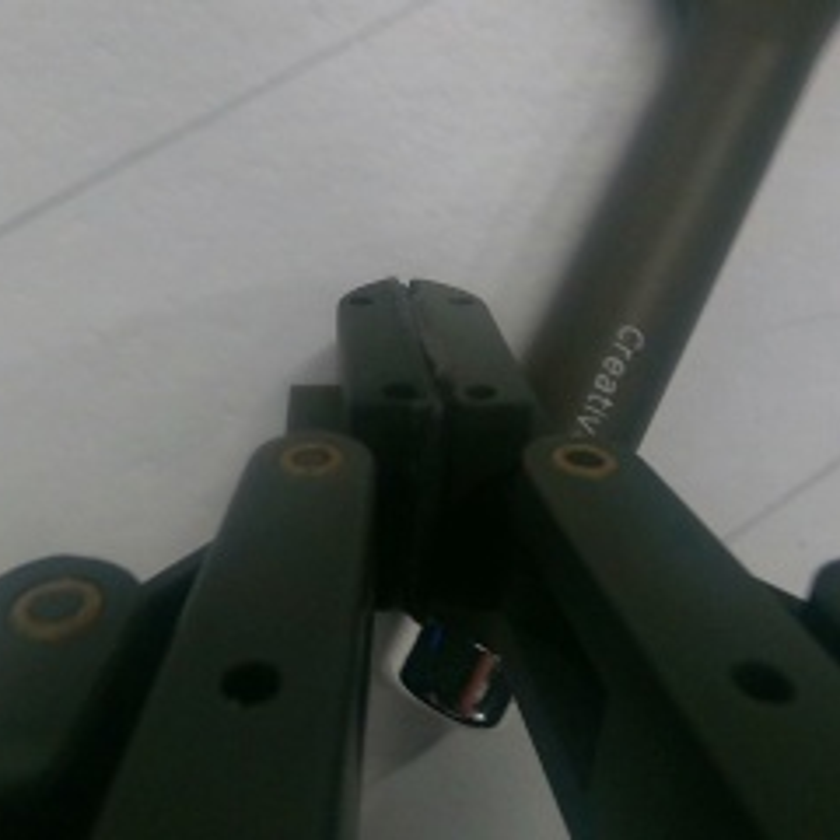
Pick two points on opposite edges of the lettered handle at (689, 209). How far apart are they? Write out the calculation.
Actual size ≈ 1.9 cm
Edges: (616, 173), (736, 232)
Size in pixels = √((736 − 616)² + (232 − 173)²) = 134 px
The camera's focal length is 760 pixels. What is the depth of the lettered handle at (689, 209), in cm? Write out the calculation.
Depth = focal length × actual size ÷ size in pixels = 760 × 1.9 ÷ 134 = 10.8 cm
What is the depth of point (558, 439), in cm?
8.4
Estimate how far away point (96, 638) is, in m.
0.06
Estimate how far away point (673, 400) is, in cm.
11.7
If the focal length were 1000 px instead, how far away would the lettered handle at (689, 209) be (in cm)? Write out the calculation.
Depth = focal length × actual size ÷ size in pixels = 1000 × 1.9 ÷ 134 = 14.2 cm
